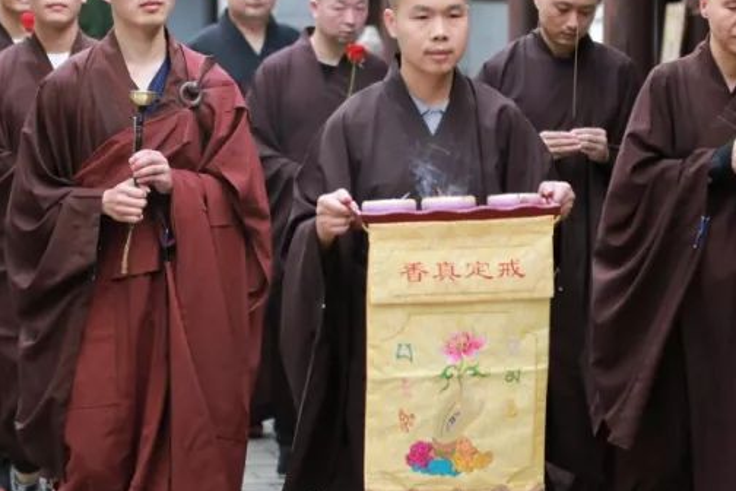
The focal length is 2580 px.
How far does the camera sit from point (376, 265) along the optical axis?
5.43 m

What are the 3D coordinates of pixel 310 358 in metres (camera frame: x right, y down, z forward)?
(-0.13, 0.25, 5.68)

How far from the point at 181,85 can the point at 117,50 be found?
8.2 inches

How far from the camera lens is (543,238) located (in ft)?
18.2

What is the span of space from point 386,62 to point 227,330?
290 cm

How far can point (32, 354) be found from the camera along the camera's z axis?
250 inches

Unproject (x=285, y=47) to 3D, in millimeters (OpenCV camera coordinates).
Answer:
(-302, -725, 9449)

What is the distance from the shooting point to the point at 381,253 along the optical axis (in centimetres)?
543

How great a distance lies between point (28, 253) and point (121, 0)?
2.20 ft

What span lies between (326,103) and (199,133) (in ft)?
8.30

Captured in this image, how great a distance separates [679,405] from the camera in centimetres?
645

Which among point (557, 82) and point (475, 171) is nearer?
point (475, 171)

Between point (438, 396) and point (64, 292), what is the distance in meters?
1.18

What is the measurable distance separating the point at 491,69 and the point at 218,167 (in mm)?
1861

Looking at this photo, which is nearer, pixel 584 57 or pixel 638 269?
pixel 638 269

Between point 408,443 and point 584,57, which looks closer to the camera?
point 408,443

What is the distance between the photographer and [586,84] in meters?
7.75

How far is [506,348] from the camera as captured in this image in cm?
558

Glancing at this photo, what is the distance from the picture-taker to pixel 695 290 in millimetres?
6370

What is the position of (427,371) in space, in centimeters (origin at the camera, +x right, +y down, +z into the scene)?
(13, 27, 551)

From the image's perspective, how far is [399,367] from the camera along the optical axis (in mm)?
5490
